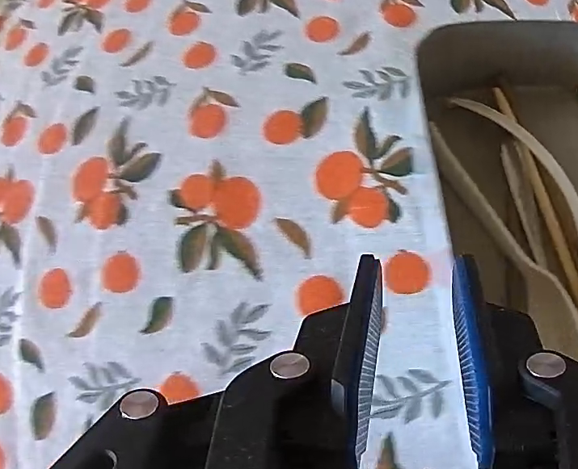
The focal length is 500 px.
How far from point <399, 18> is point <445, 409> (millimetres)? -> 228
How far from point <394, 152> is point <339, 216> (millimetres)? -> 46
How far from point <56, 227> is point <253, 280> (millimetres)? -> 120
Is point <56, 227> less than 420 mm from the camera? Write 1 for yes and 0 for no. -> 1
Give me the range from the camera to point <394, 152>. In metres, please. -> 0.249
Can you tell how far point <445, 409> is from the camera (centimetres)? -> 20.1
